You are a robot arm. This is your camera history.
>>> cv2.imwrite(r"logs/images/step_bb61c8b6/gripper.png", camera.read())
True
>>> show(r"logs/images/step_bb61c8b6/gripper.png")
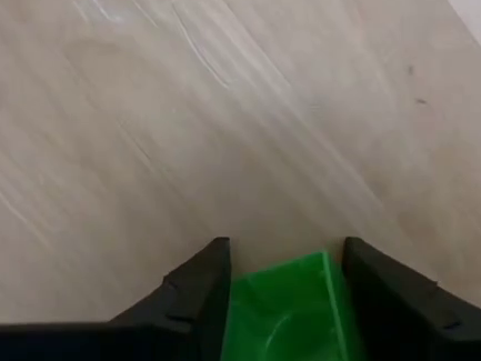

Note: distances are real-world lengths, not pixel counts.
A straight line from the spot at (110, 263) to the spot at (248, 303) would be 46 mm long.
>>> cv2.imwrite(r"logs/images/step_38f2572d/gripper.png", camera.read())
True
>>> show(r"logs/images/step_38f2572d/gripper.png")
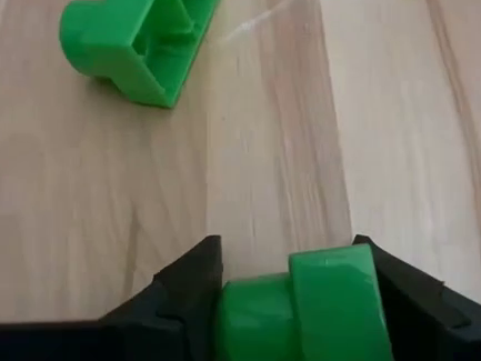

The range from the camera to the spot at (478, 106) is 94 mm.
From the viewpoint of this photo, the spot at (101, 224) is 96 mm away.
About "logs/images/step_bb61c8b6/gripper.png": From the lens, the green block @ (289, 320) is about 105 mm away.
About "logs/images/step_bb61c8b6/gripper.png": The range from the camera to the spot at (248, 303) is 107 mm.
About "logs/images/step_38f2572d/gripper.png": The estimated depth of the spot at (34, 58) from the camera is 113 mm.
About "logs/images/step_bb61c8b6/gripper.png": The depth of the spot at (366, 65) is 100 mm.
